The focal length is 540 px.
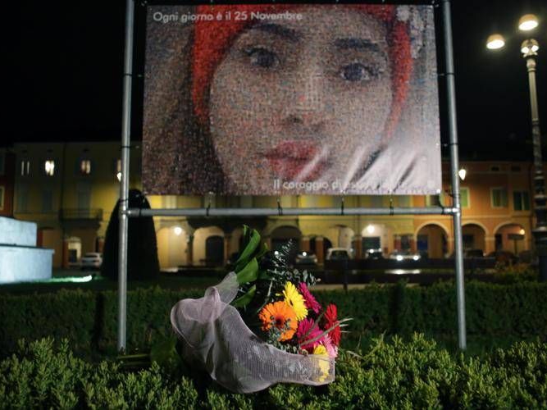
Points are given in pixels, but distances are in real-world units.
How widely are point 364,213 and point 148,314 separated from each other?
12.8 ft

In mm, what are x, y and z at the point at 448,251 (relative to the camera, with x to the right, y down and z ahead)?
(14840, 3935, 45569)

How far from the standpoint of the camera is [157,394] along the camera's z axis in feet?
8.13

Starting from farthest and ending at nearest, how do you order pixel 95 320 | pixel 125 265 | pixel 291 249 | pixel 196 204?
pixel 196 204 → pixel 95 320 → pixel 125 265 → pixel 291 249

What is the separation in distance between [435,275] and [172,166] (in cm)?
1480

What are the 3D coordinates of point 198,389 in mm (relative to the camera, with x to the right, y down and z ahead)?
(-372, 908, 2650)

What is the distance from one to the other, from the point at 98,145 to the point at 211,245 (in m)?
13.2

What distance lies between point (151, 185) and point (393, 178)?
229 centimetres

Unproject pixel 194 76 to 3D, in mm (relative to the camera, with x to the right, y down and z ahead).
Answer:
(-748, -1219, 5104)

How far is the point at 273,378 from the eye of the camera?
88.4 inches

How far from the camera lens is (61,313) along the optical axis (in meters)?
7.17

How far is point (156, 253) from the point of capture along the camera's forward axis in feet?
53.6

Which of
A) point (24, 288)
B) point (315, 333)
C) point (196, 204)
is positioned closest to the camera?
point (315, 333)

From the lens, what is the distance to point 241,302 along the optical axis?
276cm

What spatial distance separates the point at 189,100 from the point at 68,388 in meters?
3.16

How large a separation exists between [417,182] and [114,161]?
44.2 m

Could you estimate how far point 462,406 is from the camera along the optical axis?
2.27m

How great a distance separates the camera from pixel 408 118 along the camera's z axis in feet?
16.7

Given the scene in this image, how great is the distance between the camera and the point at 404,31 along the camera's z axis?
5.14m

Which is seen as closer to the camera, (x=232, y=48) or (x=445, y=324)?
(x=232, y=48)

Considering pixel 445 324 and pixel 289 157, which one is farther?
pixel 445 324

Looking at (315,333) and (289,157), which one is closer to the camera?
(315,333)

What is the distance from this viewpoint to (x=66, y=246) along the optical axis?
45.3 metres
